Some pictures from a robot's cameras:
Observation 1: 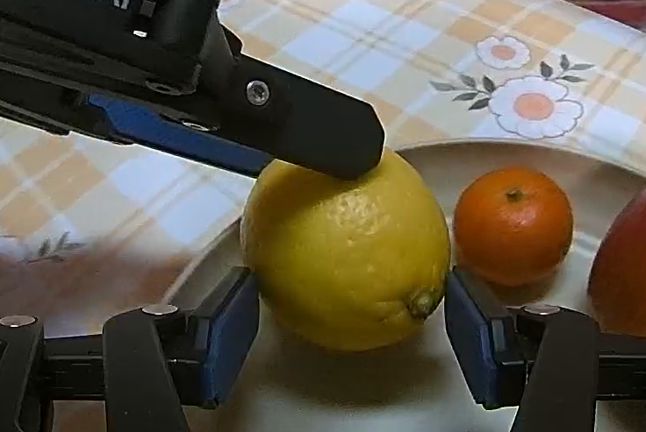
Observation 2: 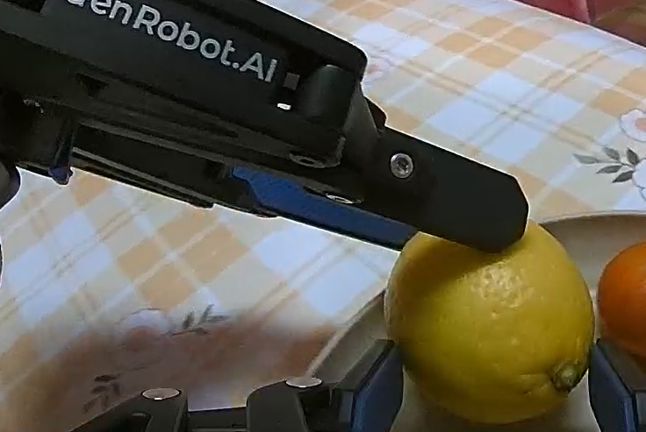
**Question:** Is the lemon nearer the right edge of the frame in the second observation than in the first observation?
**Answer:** yes

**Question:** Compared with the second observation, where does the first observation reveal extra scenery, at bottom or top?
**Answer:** bottom

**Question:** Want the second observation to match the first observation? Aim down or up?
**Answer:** down

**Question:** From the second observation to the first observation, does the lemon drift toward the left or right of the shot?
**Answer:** left

